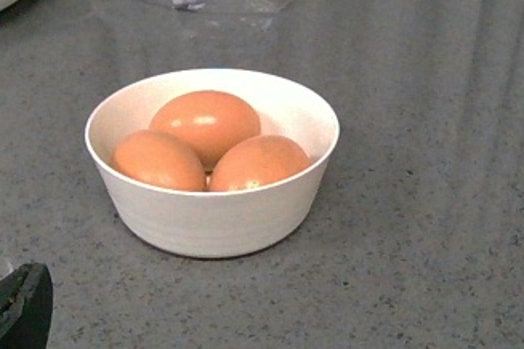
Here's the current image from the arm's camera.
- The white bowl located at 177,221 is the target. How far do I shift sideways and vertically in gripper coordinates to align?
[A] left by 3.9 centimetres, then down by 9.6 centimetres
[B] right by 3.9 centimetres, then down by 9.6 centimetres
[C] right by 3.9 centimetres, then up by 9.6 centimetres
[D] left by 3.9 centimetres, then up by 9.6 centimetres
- [A] left by 3.9 centimetres, then down by 9.6 centimetres
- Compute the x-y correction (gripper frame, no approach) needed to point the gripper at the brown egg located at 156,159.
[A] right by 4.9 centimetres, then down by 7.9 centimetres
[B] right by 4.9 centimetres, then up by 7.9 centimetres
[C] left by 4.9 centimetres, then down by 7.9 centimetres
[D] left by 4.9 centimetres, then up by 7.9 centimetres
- [C] left by 4.9 centimetres, then down by 7.9 centimetres
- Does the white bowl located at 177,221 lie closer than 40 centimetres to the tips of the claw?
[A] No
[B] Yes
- [B] Yes
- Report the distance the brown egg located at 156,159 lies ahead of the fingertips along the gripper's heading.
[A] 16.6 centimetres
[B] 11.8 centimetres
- [A] 16.6 centimetres
